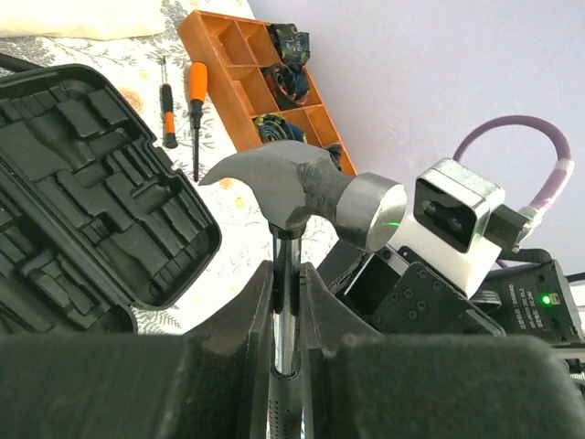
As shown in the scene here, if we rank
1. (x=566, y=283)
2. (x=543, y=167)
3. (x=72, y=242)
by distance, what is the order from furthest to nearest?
(x=543, y=167)
(x=72, y=242)
(x=566, y=283)

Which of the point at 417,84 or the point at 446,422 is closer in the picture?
the point at 446,422

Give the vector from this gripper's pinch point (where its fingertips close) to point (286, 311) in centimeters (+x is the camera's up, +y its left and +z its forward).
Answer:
(-1.2, -0.1, -2.5)

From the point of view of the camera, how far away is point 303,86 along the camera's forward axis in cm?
63.7

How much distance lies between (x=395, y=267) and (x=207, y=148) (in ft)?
1.22

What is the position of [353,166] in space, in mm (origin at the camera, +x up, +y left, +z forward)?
(120, -122, 744)

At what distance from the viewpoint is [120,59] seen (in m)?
0.45

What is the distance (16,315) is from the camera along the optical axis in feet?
0.93

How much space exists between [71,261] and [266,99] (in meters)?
0.40

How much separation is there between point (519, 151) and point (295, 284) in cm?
65.2

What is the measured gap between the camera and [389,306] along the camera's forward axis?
0.21m

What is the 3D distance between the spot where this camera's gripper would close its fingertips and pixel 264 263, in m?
0.01

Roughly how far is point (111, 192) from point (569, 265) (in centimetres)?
75.5

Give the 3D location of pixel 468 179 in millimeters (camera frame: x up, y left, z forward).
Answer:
(23, -91, 186)

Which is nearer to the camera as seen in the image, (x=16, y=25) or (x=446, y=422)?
(x=446, y=422)

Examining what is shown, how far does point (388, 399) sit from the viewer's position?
0.03 metres

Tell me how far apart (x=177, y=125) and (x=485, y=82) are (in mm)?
520

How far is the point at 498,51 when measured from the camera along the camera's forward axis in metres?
0.59

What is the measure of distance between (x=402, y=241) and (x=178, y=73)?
43.8cm

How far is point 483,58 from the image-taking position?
600 mm

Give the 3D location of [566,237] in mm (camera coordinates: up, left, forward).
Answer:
(-24, -490, 634)

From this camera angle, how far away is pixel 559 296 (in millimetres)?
218

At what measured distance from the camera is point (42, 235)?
0.987 ft

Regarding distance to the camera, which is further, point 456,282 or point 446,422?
point 456,282

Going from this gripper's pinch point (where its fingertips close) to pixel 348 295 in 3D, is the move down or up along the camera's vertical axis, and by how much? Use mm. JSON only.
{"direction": "down", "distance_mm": 28}

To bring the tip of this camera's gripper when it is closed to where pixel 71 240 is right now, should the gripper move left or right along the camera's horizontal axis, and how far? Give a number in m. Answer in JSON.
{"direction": "left", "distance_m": 0.195}

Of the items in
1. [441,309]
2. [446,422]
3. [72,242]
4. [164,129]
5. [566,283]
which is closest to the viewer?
[446,422]
